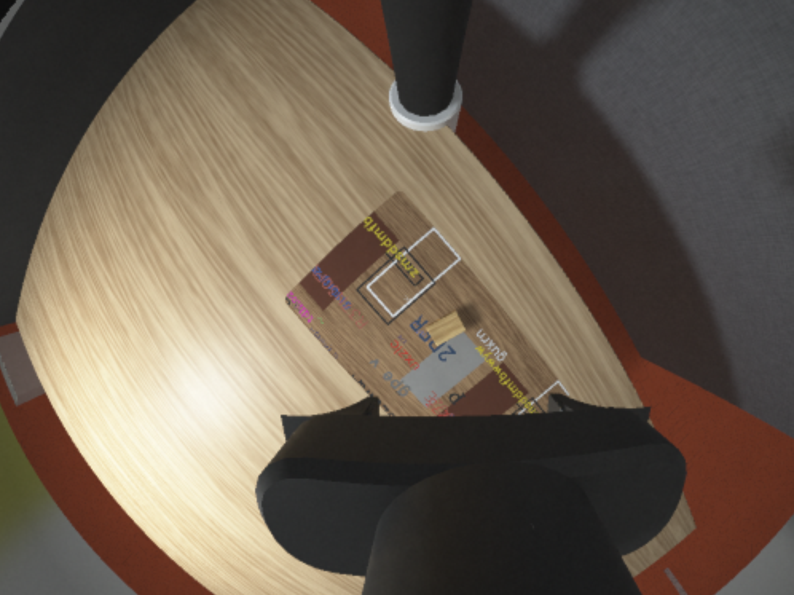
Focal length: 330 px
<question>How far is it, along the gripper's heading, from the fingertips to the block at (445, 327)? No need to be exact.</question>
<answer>About 25 centimetres, forward only.</answer>
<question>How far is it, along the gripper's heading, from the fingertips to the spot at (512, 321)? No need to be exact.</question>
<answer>About 27 centimetres, forward only.</answer>
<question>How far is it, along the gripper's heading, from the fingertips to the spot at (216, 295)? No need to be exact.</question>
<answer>About 25 centimetres, forward only.</answer>
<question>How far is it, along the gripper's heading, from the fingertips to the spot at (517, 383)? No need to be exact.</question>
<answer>About 27 centimetres, forward only.</answer>
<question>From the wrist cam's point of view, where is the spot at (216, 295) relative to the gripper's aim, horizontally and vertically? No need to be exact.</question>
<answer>That's 32 centimetres to the left and 3 centimetres up.</answer>
